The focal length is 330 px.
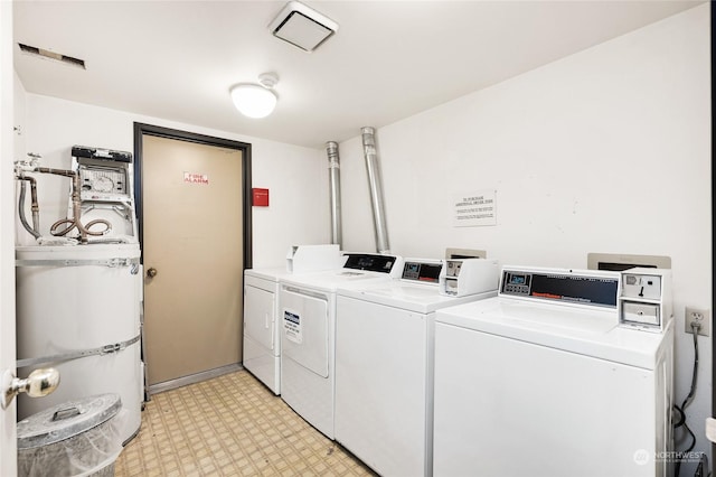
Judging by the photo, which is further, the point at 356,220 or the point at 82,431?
the point at 356,220

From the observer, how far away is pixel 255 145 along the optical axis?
3.18 m

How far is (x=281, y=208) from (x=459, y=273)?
2.17 m

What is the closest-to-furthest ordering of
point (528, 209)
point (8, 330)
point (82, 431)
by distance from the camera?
1. point (8, 330)
2. point (82, 431)
3. point (528, 209)

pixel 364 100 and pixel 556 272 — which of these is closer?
pixel 556 272

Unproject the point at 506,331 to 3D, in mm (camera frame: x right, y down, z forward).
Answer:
(531, 335, 1166)

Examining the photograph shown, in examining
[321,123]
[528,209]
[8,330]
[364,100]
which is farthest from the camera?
[321,123]

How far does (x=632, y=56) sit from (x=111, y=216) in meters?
3.33

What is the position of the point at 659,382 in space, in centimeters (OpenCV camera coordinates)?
(92, 44, 100)

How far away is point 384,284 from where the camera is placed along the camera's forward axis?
6.64ft

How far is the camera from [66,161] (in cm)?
226

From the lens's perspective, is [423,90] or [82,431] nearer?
[82,431]

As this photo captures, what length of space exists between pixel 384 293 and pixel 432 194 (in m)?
1.11

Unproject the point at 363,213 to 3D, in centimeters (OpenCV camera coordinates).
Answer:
(5, -25, 318)

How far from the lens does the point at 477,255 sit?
7.33ft

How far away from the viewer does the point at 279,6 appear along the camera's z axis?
1.41 m

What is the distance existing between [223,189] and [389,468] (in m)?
2.54

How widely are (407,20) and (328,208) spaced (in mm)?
2312

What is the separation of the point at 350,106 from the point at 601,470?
2.40 m

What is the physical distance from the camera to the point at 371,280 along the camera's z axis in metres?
2.22

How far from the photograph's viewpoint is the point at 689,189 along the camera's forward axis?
1.44 meters

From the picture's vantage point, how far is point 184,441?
2.02 metres

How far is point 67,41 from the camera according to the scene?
63.7 inches
